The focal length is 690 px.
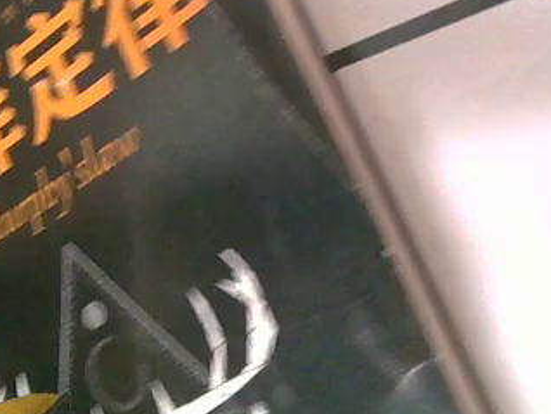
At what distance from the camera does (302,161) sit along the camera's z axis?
132mm

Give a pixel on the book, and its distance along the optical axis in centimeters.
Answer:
[156, 272], 15.1 centimeters

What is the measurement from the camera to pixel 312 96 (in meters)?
0.130

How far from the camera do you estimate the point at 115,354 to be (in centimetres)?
15.8

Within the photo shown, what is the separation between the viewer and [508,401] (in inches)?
5.23

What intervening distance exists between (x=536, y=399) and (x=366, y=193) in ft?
0.169

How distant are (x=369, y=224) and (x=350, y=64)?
3.7 centimetres

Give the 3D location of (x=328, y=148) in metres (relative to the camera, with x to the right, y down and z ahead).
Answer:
(0.010, -0.011, 0.129)

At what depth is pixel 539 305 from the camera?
0.421 feet

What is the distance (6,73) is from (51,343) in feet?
0.216

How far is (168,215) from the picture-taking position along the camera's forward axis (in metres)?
0.148

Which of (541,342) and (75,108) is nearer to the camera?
(541,342)

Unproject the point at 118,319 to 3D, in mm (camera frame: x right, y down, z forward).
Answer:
(-35, 25, 157)

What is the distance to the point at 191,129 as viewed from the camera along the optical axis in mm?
143

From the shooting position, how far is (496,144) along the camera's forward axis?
130 millimetres

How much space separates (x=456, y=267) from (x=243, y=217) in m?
0.044
